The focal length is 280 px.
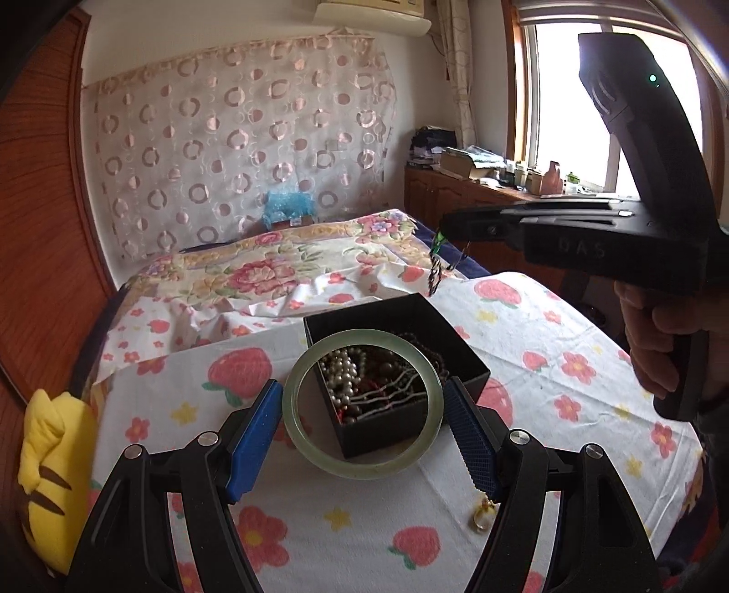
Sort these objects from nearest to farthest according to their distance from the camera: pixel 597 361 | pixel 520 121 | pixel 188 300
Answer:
pixel 597 361, pixel 188 300, pixel 520 121

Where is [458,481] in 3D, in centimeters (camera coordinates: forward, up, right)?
(18.5, -13.6, 7.5)

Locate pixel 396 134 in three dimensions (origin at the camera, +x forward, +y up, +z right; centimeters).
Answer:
(190.6, 139.2, 25.5)

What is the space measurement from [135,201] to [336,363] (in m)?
2.081

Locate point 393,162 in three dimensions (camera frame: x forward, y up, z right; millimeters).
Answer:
(2028, 1191, 240)

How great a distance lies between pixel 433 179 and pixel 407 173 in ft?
1.128

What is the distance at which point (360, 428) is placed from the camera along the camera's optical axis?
0.587 ft

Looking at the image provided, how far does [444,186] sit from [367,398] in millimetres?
1873

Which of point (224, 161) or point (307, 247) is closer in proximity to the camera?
point (307, 247)

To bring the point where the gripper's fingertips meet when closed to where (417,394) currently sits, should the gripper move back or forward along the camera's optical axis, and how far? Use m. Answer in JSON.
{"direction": "forward", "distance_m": 0.109}

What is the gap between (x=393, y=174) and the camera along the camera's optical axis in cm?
208.9

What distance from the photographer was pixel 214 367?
0.931ft

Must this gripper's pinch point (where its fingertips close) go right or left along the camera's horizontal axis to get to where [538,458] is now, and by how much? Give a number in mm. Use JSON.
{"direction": "right", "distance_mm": 49}

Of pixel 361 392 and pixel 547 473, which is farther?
pixel 361 392

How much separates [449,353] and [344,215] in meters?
2.015

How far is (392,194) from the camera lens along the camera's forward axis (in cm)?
218.1

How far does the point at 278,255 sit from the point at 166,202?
46.04 inches

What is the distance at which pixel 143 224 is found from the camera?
4.840 feet

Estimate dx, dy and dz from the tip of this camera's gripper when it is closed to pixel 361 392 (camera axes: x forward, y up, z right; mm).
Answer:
(120, -40, -2)

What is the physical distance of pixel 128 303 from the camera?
77.5 centimetres

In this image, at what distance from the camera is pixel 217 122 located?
1368mm

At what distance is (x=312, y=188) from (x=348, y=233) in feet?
2.810

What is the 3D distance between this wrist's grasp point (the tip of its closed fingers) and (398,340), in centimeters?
2.6

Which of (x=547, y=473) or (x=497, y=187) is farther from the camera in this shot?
(x=497, y=187)

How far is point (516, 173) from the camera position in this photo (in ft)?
4.890

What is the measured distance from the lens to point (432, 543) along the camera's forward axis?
145mm

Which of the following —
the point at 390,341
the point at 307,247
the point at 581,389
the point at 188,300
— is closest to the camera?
the point at 390,341
